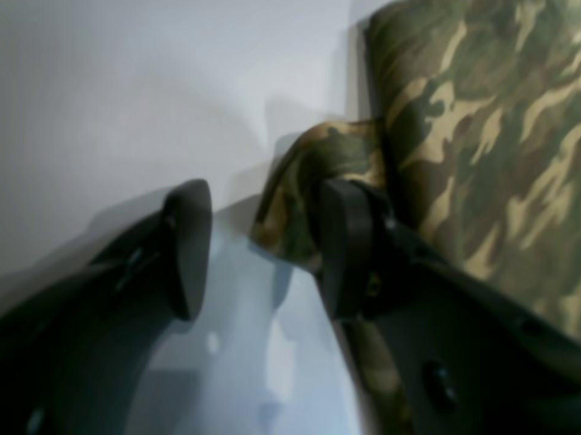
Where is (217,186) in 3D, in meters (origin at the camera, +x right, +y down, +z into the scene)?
(-0.028, -0.012, 0.124)

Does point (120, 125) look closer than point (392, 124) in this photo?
Yes

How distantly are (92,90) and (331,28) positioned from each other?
4.30 inches

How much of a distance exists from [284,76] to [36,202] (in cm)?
10.5

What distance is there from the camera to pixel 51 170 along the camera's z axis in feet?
0.335

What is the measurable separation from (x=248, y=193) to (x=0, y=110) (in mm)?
85

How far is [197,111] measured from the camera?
0.124 m

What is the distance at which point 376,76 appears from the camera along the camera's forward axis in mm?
161

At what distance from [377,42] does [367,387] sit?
15.7cm

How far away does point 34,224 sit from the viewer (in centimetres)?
9.8

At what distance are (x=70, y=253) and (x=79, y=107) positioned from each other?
49 mm

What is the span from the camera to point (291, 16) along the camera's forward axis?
0.148 m

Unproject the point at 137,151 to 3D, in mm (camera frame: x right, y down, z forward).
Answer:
(-54, -23, 114)

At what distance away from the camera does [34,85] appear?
0.103 m

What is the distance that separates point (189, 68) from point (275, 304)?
0.097 meters

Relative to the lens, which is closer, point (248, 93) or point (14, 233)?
point (14, 233)

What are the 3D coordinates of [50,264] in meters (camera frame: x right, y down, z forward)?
(-0.075, 0.015, 0.099)

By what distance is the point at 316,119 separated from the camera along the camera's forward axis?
0.147m

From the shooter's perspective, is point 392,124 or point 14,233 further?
point 392,124

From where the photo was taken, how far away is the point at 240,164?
129 mm

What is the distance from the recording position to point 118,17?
4.61 inches
